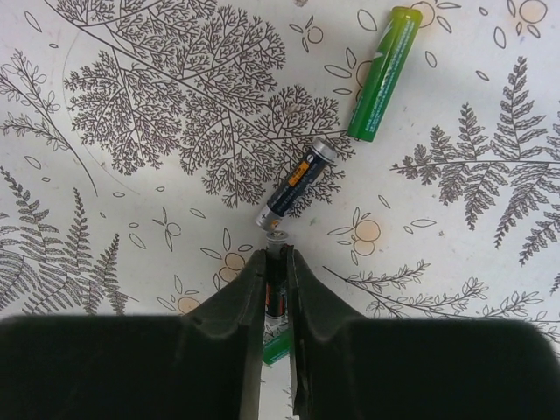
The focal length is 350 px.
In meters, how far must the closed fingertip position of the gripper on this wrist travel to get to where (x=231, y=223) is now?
0.03

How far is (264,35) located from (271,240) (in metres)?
0.08

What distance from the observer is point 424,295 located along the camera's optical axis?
0.484ft

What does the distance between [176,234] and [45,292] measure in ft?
0.29

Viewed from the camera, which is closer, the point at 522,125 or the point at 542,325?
the point at 522,125

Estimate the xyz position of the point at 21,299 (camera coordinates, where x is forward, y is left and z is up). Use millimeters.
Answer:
(189, 144, -48)

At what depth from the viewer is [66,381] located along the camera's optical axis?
0.03 metres

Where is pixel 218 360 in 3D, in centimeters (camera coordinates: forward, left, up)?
(4.8, 0.9, -2.1)

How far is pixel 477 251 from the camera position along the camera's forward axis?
5.40 inches

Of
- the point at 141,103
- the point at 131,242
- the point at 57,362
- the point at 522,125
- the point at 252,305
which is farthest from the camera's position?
the point at 131,242

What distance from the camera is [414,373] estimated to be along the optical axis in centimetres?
3.1

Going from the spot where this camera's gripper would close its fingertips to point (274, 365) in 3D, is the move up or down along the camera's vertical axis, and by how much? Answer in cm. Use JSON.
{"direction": "down", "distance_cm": 5.8}

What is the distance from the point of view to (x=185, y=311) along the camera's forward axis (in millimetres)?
172

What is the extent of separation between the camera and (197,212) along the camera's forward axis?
15.2 cm

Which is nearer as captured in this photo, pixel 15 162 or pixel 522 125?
pixel 522 125

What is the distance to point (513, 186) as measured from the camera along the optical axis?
0.416ft

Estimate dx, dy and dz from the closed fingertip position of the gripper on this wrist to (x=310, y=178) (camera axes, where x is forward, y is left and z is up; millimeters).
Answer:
(-20, -13, 32)

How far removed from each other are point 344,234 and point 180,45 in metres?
0.10

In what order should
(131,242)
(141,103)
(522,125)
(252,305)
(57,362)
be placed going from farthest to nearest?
(131,242)
(141,103)
(522,125)
(252,305)
(57,362)

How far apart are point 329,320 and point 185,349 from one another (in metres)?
0.04

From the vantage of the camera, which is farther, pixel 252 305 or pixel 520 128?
pixel 520 128

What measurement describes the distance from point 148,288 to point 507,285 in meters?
0.16

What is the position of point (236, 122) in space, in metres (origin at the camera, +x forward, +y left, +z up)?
(0.136, 0.017, 0.036)

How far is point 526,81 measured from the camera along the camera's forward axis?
115 millimetres

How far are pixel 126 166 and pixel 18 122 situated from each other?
0.05 m

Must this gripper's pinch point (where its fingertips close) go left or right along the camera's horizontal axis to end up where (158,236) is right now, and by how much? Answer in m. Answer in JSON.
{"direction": "left", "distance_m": 0.055}

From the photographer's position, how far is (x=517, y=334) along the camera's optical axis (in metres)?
0.03
